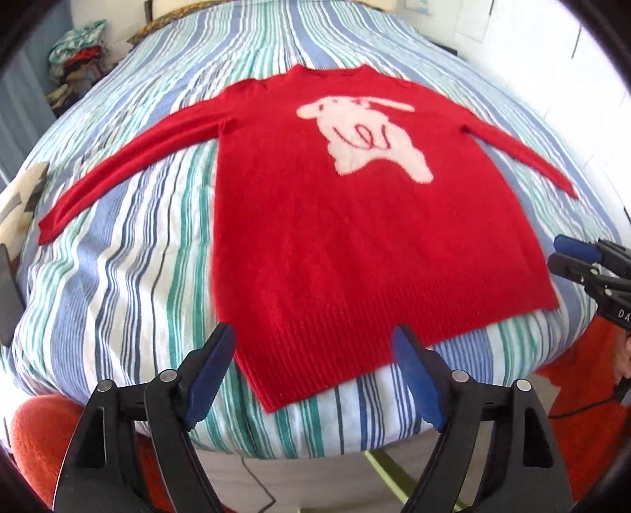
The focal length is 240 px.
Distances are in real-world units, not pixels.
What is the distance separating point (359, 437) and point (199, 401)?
4.53 inches

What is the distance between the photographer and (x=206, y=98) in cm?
31.1

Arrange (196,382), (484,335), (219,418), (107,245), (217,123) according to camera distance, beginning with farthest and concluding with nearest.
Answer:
(217,123)
(107,245)
(484,335)
(219,418)
(196,382)

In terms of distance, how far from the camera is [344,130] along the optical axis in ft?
0.839

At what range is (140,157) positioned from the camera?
227mm

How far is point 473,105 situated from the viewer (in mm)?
362

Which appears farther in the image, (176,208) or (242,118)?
(242,118)

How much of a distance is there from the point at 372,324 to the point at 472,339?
0.085 meters

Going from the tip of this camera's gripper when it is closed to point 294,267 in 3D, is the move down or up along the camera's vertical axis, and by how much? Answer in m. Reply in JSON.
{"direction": "up", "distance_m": 0.030}

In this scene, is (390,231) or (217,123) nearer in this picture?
(390,231)

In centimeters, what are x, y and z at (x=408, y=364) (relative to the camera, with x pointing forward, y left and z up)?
(9.0, -4.0, -4.3)

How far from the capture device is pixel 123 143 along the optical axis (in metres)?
0.265

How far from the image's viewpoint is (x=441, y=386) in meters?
0.065

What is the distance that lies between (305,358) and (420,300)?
0.089 meters

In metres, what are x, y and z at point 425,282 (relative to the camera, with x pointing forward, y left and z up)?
(0.167, -0.085, -0.016)

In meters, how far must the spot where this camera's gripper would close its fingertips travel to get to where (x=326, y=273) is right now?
0.047

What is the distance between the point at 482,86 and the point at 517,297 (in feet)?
2.306

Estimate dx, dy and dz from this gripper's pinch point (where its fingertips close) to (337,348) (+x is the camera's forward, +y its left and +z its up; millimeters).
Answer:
(13, -16, -19)

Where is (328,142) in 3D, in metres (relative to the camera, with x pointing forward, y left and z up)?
(0.242, -0.018, 0.129)

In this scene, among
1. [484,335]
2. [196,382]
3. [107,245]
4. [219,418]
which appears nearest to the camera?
[196,382]

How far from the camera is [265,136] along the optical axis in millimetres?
241

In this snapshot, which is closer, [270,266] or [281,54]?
[270,266]

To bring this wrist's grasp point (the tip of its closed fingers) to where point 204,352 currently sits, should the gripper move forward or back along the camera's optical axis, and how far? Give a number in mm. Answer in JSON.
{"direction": "back", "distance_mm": 46}

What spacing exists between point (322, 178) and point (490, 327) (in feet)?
0.643

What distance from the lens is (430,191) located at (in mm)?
214

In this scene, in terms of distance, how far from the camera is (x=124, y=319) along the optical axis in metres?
0.143

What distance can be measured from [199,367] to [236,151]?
0.219m
